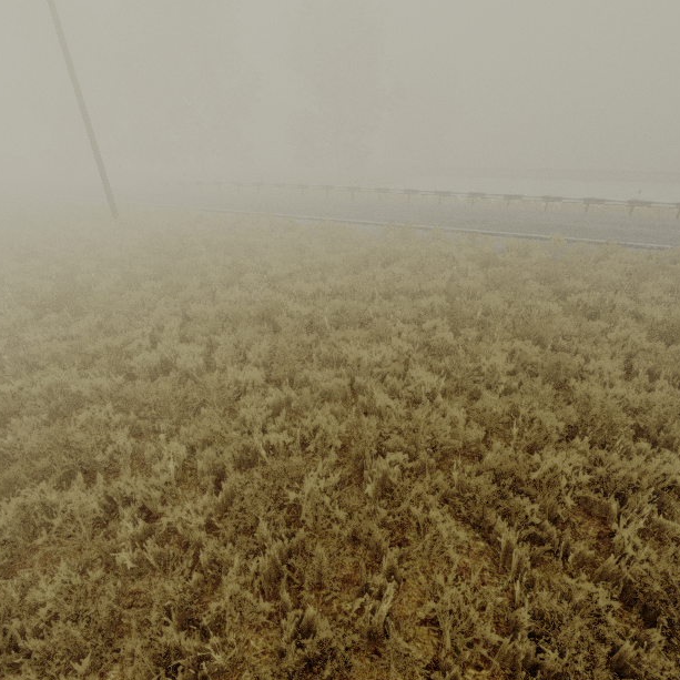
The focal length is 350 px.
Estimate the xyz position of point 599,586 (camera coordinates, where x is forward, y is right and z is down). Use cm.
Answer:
(309, 225, 213)

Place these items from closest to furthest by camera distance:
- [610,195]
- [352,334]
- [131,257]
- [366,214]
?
[352,334]
[131,257]
[366,214]
[610,195]

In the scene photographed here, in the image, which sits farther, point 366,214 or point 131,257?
point 366,214

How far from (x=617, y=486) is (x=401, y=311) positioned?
4.96 meters

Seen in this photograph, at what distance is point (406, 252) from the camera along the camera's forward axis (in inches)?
478

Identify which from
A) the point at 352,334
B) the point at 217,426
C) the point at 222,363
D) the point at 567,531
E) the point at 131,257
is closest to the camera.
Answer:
the point at 567,531

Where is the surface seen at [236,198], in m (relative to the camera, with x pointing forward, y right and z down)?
(24.33, -7.09, -9.78)

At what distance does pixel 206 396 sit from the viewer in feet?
17.9

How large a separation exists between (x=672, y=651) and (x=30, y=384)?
834 centimetres

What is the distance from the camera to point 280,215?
19072mm

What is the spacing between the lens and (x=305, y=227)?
1548 centimetres

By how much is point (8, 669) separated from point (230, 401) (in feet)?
10.8

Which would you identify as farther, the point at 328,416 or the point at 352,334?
the point at 352,334

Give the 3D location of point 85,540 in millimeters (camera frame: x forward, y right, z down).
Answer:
(3667, -2603, 2057)

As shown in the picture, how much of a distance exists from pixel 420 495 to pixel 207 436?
2.76 meters

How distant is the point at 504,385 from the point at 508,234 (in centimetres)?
1143

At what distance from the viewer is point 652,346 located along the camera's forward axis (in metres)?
6.29

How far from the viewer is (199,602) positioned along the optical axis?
10.6 feet

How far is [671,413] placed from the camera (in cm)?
474

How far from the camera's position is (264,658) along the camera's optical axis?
2.87 metres

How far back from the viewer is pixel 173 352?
6.60m

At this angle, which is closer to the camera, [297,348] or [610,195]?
[297,348]
